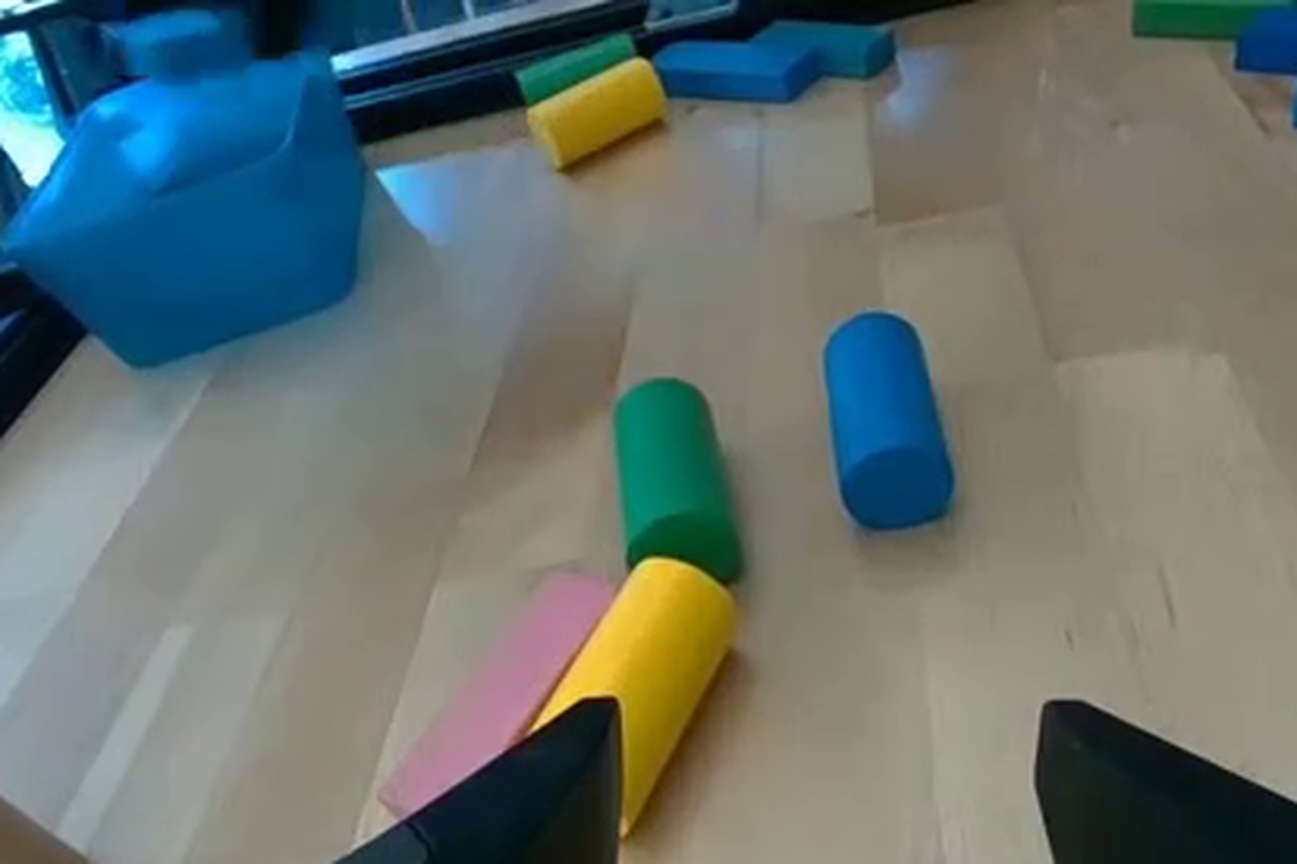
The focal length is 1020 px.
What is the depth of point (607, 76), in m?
0.477
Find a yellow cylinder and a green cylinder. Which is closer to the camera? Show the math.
Yellow cylinder: pixel (654, 667), depth ~ 23.1 cm
Green cylinder: pixel (676, 475), depth ~ 26.8 cm
Comparison: 23.1 < 26.8
Closer to the camera: yellow cylinder
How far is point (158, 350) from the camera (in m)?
0.443
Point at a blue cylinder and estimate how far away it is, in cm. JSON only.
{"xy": [887, 416], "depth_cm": 26.2}
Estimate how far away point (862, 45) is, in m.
0.467
